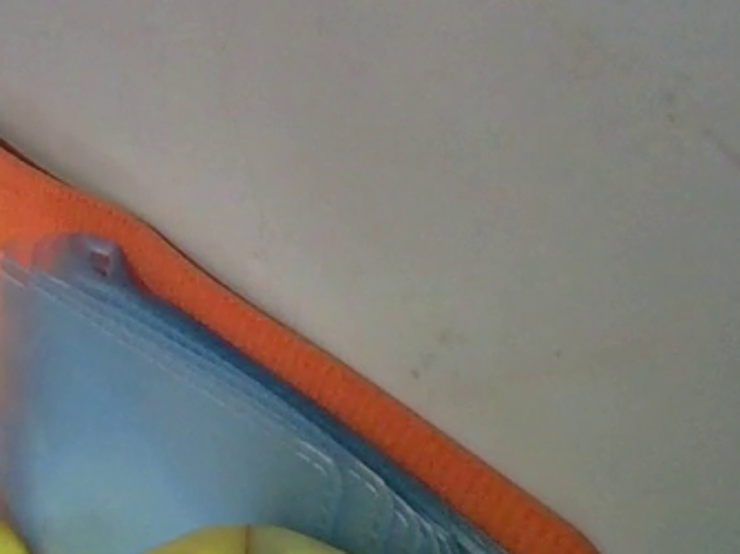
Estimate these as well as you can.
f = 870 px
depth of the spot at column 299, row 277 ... 9 cm.
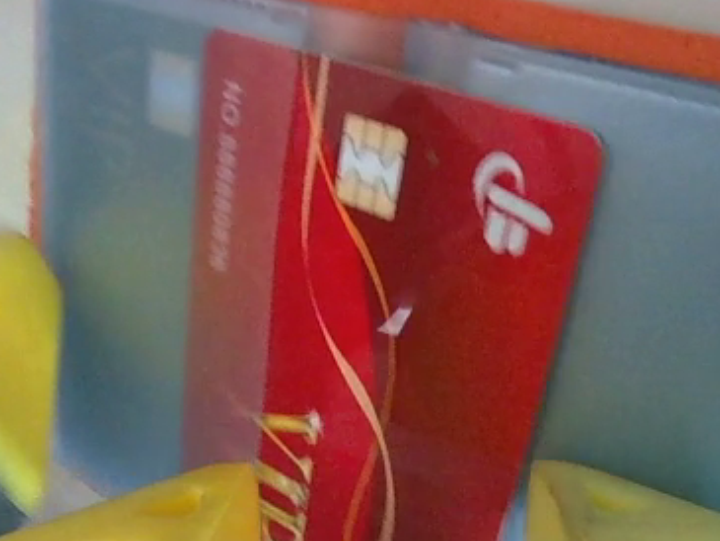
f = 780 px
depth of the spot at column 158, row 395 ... 13 cm.
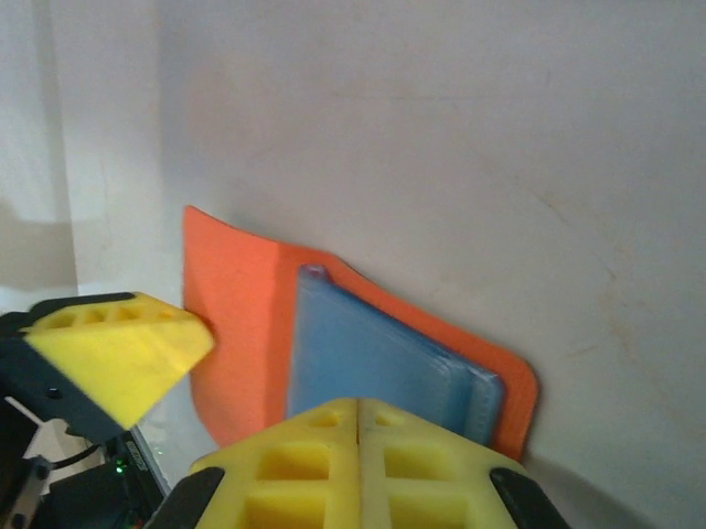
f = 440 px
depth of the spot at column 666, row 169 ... 7 cm.
